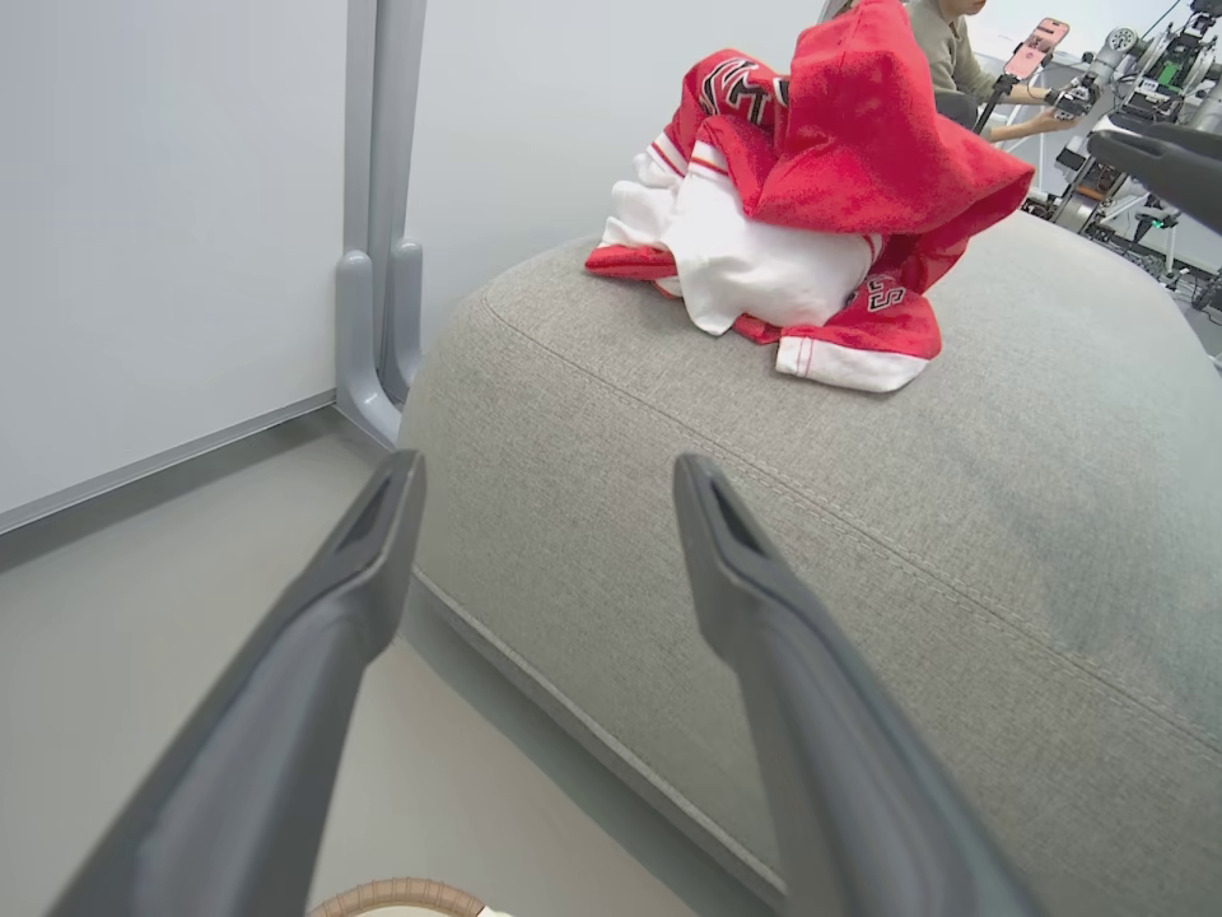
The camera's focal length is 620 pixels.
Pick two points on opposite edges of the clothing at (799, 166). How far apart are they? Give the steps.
Real size ≈ 18.7 cm
Endpoints: (681, 101), (958, 255)
Size in pixels = √((958 - 681)² + (255 - 101)²) = 317 px
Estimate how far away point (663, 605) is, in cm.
34.4
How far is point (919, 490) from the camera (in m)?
0.303
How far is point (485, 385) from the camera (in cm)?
39.2
